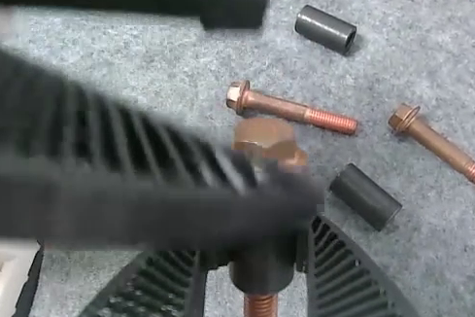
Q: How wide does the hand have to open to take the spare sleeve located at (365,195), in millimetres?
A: About 18 millimetres
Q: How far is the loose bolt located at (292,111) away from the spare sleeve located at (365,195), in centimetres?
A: About 6.3 centimetres
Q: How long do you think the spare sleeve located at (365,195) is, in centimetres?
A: About 3.4 centimetres
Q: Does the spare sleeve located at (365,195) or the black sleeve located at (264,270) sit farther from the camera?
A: The spare sleeve
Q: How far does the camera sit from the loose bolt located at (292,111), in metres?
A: About 0.245 metres
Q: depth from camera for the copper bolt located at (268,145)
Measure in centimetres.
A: About 9.3 centimetres
